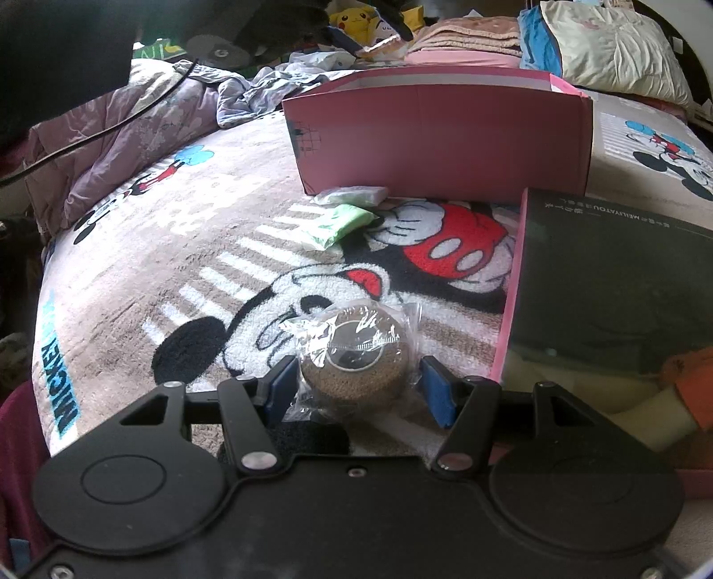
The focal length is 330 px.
(1) How far does the pale green packet seen at [339, 225] lie from the point of view of this shot in cm? Tell me briefly.
Solution: Around 24.7 cm.
(2) Which has the lower depth value, the whitish packet seen at [351, 195] or the spot at [500, 25]? Tell me briefly.
Solution: The whitish packet seen at [351, 195].
(3) Please compare the spot at [398, 332] and the spot at [165, 135] and say which is nearer to the camera. Tell me briefly.
Solution: Should be the spot at [398, 332].
(4) How much more remote from the camera is the spot at [196, 364] than the dark box lid seen at [615, 285] in cm? Tell me briefly.
Solution: Something like 5.2 cm.
(5) Tell me the distance from the viewpoint to the spot at [87, 301]. (in cm) Answer in a sentence.
Solution: It's 27.6 cm away.
(6) What's the 3D distance the dark box lid seen at [615, 285] to the whitish packet seen at [351, 195] in cm? Answer in a sentence.
Solution: The distance is about 21.1 cm.
(7) The pale green packet seen at [339, 225] and the spot at [496, 195]: distance in cm? Tell me briefly.
Solution: Straight line: 13.7 cm.
